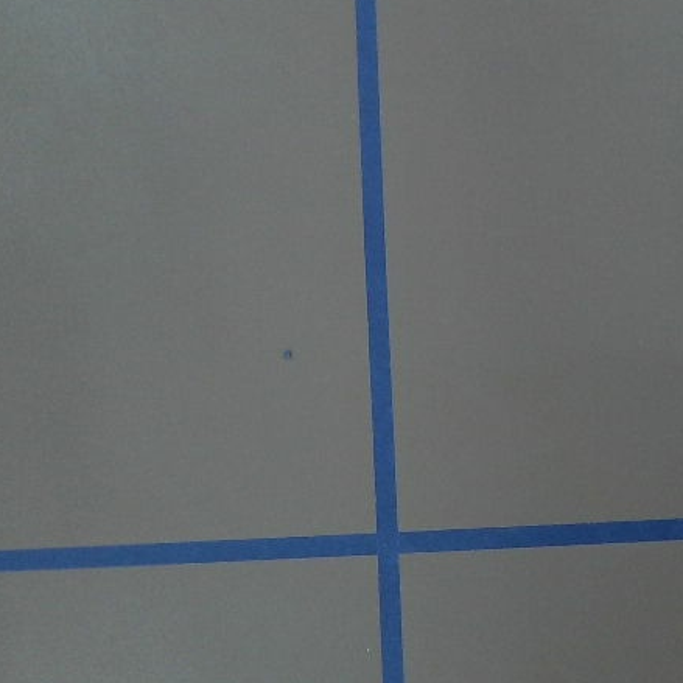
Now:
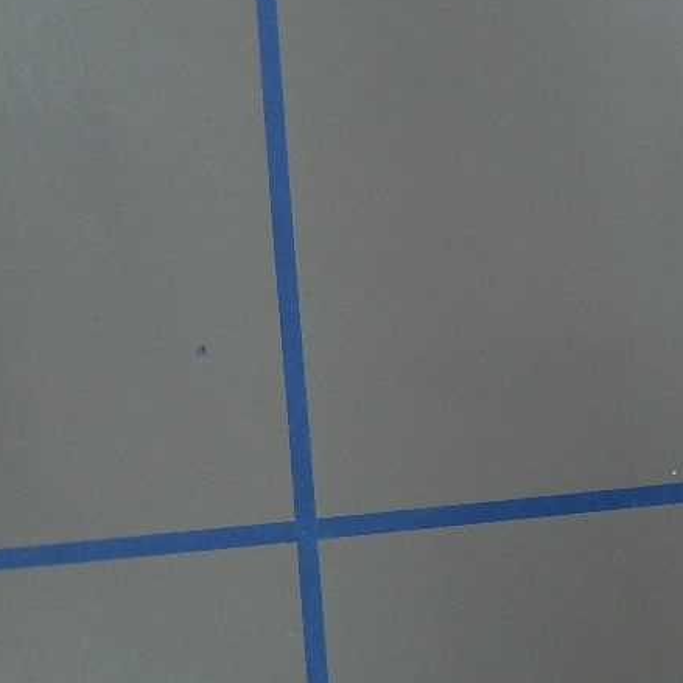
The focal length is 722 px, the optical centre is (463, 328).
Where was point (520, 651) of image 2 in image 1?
[603, 679]
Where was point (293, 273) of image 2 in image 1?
[383, 277]
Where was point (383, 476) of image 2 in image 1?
[468, 492]
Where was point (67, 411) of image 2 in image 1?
[151, 410]
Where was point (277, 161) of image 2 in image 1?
[371, 161]
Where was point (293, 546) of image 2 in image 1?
[373, 559]
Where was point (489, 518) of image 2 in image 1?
[576, 541]
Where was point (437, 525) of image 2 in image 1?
[523, 544]
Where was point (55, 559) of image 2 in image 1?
[134, 559]
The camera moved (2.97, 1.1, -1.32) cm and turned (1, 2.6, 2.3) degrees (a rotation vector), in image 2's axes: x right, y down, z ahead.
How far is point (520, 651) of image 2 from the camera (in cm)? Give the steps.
Match in image 1: (603, 679)
Lens distortion: small
Without the rotation = (603, 679) rotated by (-1, -2.6, -2.3) degrees = (585, 686)
Shift in x = 585 - 520 = 65 px
Pixels from centre = 585 - 463 = 122 px
Depth = (focal length * move right - pixels from centre * move ahead) / shift = (722 * 2.97 - 122 * (-1.32)) / 65 = (2144.34 - (-161.04)) / 65 = 2305.38 / 65 = 35.5 cm
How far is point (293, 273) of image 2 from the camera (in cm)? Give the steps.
Match in image 1: (383, 277)
Lens distortion: small
Without the rotation = (383, 277) rotated by (-1, -2.6, -2.3) degrees = (348, 293)
Shift in x = 348 - 293 = 55 px
Pixels from centre = 348 - 463 = -115 px
Depth = (focal length * move right - pixels from centre * move ahead) / shift = (722 * 2.97 - (-115) * (-1.32)) / 55 = (2144.34 - 151.8) / 55 = 1992.54 / 55 = 36.2 cm
